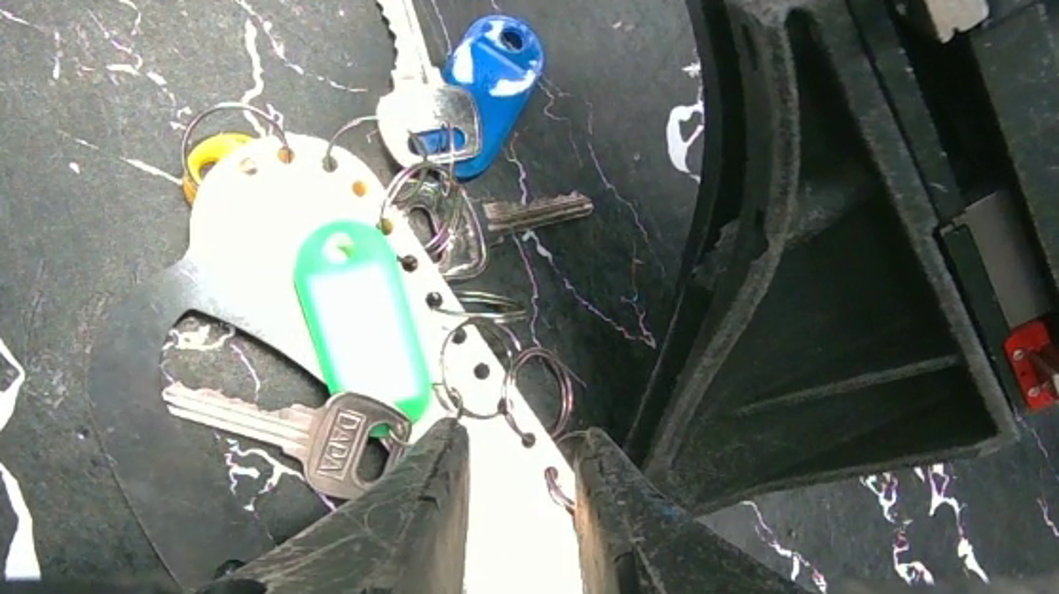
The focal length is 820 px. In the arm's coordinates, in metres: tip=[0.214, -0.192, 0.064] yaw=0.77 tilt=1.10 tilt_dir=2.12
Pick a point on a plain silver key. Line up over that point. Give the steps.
Plain silver key: pixel (319, 435)
Going straight down, the gripper lands at: (438, 452)
Gap right in the picture ≈ -0.028 m
Gap up in the picture ≈ 0.002 m
Picture right, in the arm's axes = (cos(yaw), sin(yaw)) = (cos(0.77), sin(0.77)) = (0.718, 0.696)
Picture up, in the arm's axes = (-sin(yaw), cos(yaw)) = (-0.696, 0.718)
Move = gap right · picture right + gap up · picture up = -0.028 · (0.718, 0.696) + 0.002 · (-0.696, 0.718) = (-0.021, -0.018) m
New position = tip + move = (0.214, -0.192) + (-0.021, -0.018) = (0.193, -0.210) m
Length of the move = √((-0.021)² + (-0.018)²) = 0.028 m
Lined up before moving (within 0.02 m)? 0.028 ≥ 0.02, so no
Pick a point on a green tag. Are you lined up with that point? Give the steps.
Green tag: pixel (348, 268)
Going straight down, the gripper lands at: (438, 452)
Gap right in the picture ≈ -0.025 m
Gap up in the picture ≈ 0.037 m
Picture right, in the arm's axes = (cos(yaw), sin(yaw)) = (cos(0.77), sin(0.77)) = (0.718, 0.696)
Picture up, in the arm's axes = (-sin(yaw), cos(yaw)) = (-0.696, 0.718)
Move = gap right · picture right + gap up · picture up = -0.025 · (0.718, 0.696) + 0.037 · (-0.696, 0.718) = (-0.044, 0.009) m
New position = tip + move = (0.214, -0.192) + (-0.044, 0.009) = (0.170, -0.183) m
Length of the move = √((-0.044)² + 0.009²) = 0.045 m
Lined up (within 0.02 m)? 0.045 ≥ 0.02, so no
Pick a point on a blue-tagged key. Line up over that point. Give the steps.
Blue-tagged key: pixel (498, 59)
Going straight down, the gripper lands at: (438, 452)
Gap right in the picture ≈ 0.010 m
Gap up in the picture ≈ 0.096 m
Picture right, in the arm's axes = (cos(yaw), sin(yaw)) = (cos(0.77), sin(0.77)) = (0.718, 0.696)
Picture up, in the arm's axes = (-sin(yaw), cos(yaw)) = (-0.696, 0.718)
Move = gap right · picture right + gap up · picture up = 0.010 · (0.718, 0.696) + 0.096 · (-0.696, 0.718) = (-0.060, 0.076) m
New position = tip + move = (0.214, -0.192) + (-0.060, 0.076) = (0.154, -0.116) m
Length of the move = √((-0.060)² + 0.076²) = 0.097 m
Lined up before moving (within 0.02 m)? 0.097 ≥ 0.02, so no
